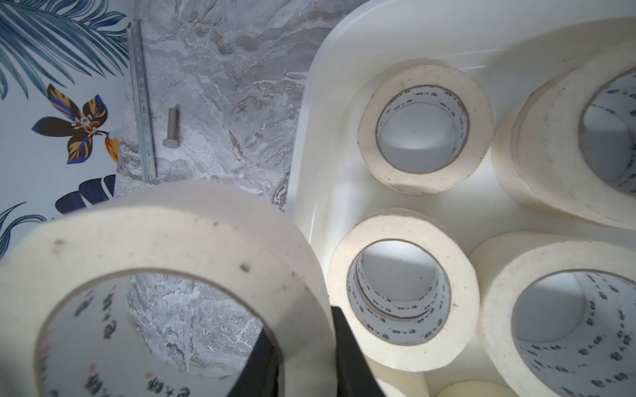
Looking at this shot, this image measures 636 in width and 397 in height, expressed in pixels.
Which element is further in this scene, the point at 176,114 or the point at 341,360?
the point at 176,114

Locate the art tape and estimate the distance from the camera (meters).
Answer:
(402,223), 0.187 meters

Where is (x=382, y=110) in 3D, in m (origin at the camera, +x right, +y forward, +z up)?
(0.078, 0.234, 0.082)

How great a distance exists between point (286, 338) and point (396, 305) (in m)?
0.212

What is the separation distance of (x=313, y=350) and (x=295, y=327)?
1.0 centimetres

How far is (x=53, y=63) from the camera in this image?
1.347 ft

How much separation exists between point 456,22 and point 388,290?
263 mm

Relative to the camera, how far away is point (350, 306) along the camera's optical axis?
0.660 feet

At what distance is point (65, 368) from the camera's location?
74 millimetres

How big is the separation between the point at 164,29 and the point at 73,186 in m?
0.340

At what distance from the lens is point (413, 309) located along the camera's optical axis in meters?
0.225

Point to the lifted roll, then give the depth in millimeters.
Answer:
[171,233], 57 millimeters

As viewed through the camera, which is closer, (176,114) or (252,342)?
(252,342)

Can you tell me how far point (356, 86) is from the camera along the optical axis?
0.264m

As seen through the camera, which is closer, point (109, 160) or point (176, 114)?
point (176, 114)

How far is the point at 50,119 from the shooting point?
1.359 feet

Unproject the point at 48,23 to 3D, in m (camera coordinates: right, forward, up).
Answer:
(-0.470, 0.402, 0.288)

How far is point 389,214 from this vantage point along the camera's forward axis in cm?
19.7

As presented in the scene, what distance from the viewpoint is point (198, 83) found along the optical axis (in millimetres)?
370

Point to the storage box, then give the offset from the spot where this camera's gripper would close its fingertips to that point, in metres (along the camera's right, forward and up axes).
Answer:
(309,103), offset (0.001, 0.116, 0.131)
